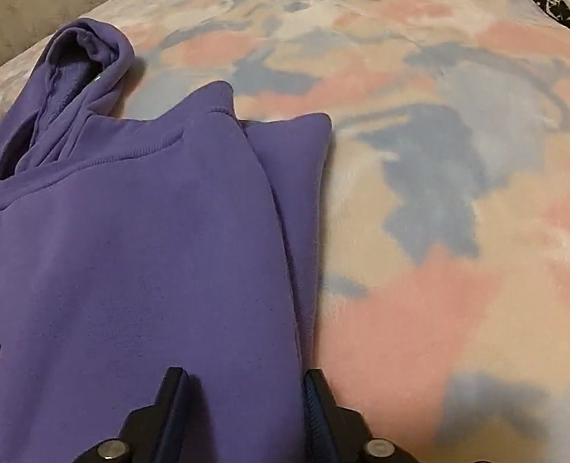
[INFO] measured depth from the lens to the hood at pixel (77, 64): 42 centimeters
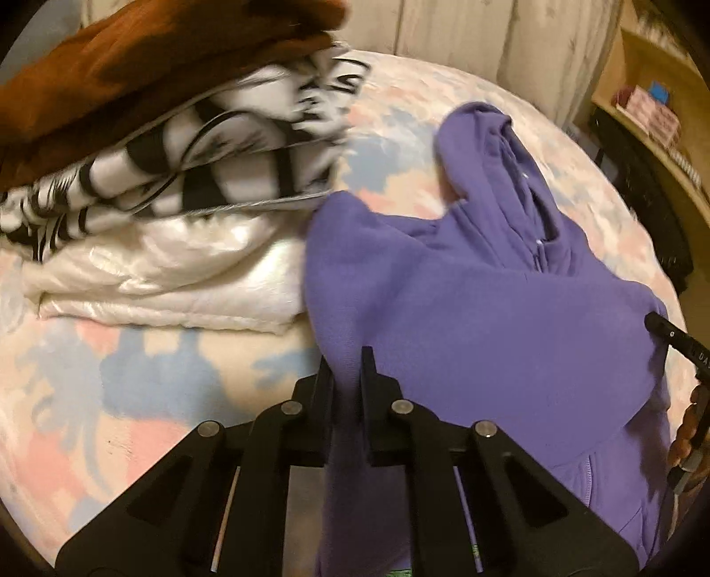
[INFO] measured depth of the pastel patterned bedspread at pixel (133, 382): 13 centimeters
